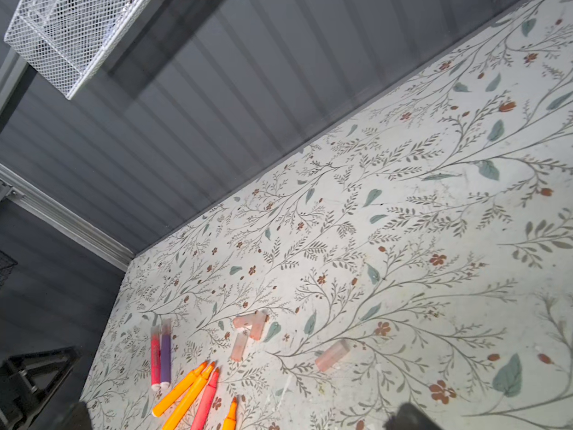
Q: For the orange pen at pixel (190, 378) to be kept by the crop, which half of the frame should be trimmed off, right or left?
A: right
B: left
A: A: right
Q: If a robot told to pick up whichever of the orange pen at pixel (190, 378) or the pale pink pen cap at pixel (337, 351) is on the right grabbed the wrong one, which did it grab?
A: the orange pen
B: the pale pink pen cap
A: A: the orange pen
